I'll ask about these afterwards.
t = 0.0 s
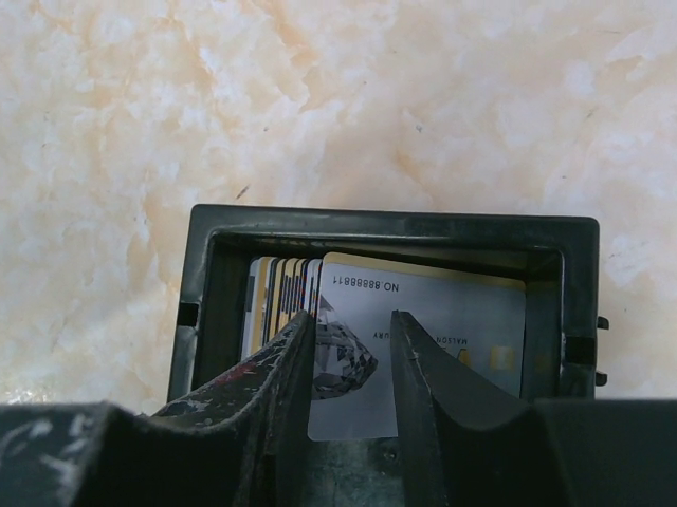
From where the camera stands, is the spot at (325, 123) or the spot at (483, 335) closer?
the spot at (483, 335)
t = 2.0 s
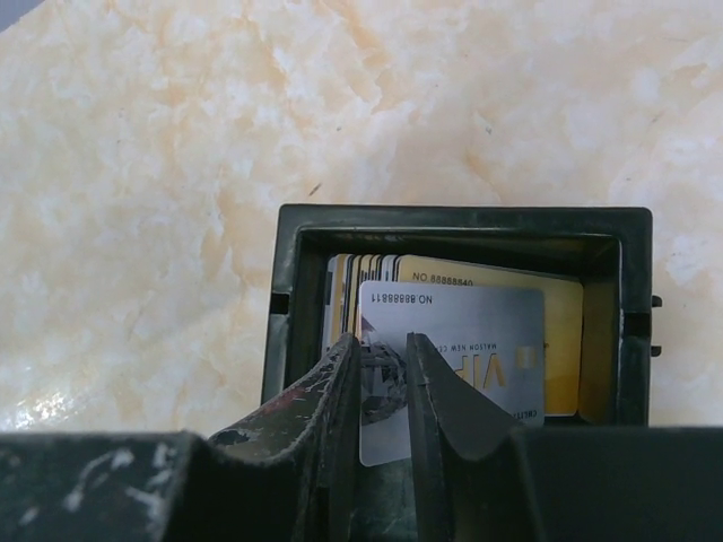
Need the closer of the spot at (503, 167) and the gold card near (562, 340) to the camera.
the gold card near (562, 340)
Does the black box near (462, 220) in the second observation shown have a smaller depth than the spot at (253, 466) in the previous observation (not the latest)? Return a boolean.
false
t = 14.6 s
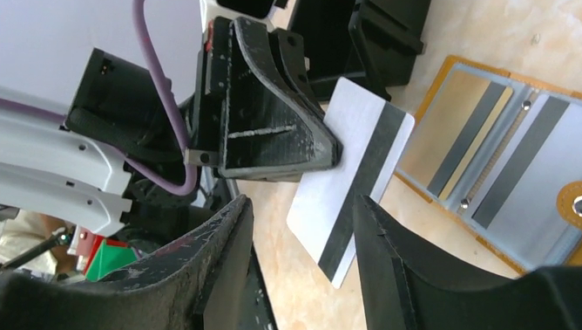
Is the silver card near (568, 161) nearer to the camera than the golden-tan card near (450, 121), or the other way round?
the silver card
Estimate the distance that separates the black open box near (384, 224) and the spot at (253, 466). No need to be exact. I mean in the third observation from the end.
8 cm
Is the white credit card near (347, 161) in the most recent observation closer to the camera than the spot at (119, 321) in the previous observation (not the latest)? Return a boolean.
true
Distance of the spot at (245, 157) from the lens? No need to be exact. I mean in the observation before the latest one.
27 cm
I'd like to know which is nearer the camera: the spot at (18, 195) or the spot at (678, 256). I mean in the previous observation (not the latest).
the spot at (678, 256)
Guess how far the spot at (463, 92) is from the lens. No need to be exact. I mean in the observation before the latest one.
24 cm
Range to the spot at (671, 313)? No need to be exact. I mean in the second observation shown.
20 cm
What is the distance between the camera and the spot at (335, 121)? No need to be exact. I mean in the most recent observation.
18 cm
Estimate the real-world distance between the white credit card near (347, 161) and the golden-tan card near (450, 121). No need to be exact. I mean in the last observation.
13 cm
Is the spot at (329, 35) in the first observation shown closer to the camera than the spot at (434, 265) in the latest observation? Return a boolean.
false
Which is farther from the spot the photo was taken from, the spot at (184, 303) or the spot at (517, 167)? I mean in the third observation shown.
the spot at (517, 167)
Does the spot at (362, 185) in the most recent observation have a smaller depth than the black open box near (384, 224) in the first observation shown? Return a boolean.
false
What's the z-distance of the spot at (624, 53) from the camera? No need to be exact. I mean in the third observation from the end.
19 cm
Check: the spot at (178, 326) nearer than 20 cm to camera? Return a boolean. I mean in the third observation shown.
true
